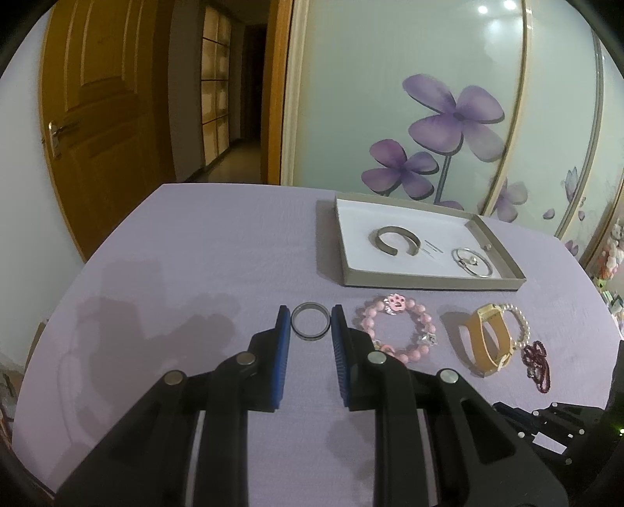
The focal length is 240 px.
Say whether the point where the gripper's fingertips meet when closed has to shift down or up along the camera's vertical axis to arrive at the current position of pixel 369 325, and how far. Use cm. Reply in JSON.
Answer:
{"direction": "down", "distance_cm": 3.2}

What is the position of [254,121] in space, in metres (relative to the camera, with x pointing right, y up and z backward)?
(-0.890, 2.110, -3.301)

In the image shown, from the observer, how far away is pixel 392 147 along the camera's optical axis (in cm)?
68.6

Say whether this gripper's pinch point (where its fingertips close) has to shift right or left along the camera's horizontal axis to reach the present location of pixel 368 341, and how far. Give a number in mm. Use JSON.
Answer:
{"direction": "right", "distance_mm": 23}

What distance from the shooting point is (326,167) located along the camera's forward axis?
0.74m

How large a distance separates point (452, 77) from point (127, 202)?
1.61 metres

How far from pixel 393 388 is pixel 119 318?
0.867 feet

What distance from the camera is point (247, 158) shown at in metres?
2.84

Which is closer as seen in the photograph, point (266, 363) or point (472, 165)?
point (266, 363)

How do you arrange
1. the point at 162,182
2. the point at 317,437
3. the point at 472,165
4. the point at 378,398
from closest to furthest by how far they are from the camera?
the point at 378,398
the point at 317,437
the point at 472,165
the point at 162,182

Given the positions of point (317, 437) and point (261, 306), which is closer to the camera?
point (317, 437)

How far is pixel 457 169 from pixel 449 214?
471 millimetres

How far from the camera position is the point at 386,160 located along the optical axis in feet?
2.36

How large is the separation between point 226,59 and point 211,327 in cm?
337.9

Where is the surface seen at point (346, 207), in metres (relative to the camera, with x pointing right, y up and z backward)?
(0.059, 0.077, -0.389)

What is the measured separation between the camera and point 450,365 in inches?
7.36

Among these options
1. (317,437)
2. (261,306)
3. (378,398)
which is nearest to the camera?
(378,398)

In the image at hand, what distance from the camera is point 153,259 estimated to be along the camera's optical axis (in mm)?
261

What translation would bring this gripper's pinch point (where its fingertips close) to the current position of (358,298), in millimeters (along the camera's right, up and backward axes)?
(51, -12, -117)

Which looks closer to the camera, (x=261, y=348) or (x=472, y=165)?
(x=261, y=348)

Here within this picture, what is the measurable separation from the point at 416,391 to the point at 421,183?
0.84 metres

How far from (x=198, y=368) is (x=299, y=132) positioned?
0.69 meters

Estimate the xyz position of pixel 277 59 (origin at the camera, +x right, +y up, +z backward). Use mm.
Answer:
(-92, 542, -496)

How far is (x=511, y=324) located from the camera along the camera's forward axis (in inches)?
8.77

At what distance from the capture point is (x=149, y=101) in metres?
1.01

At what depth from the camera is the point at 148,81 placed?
91.1cm

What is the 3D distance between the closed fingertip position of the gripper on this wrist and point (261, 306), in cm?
11.1
